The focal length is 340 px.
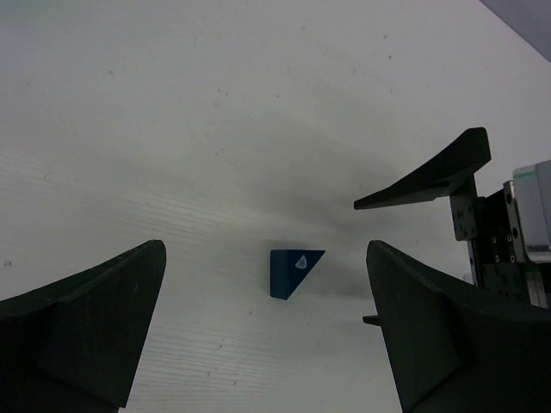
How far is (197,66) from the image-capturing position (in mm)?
291

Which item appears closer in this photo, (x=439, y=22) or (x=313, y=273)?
(x=313, y=273)

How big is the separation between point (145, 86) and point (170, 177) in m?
0.076

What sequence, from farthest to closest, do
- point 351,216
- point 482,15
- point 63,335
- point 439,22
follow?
point 482,15, point 439,22, point 351,216, point 63,335

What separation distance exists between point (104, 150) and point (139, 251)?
15.5cm

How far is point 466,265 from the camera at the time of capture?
0.435m

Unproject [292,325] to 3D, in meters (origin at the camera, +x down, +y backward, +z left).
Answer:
(0.105, -0.302, -0.010)

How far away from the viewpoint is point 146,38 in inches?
10.73

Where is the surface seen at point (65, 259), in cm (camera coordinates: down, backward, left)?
(3.4, -22.6, 14.7)

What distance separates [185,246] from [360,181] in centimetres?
19.9

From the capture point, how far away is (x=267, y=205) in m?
0.305

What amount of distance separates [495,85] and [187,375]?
600mm

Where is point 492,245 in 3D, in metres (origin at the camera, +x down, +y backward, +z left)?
(0.025, -0.229, -0.146)

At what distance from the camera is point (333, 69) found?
14.50 inches

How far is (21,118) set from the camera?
0.735 feet

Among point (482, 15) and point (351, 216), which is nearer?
point (351, 216)

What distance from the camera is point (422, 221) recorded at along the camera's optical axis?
40.5cm

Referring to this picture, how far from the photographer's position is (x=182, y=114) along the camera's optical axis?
0.279 m

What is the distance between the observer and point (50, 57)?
0.237 m

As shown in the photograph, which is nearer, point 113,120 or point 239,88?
point 113,120

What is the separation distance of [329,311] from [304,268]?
0.222ft

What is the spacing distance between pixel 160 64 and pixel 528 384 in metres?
0.300

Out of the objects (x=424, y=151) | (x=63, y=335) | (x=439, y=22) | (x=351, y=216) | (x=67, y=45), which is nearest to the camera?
(x=63, y=335)
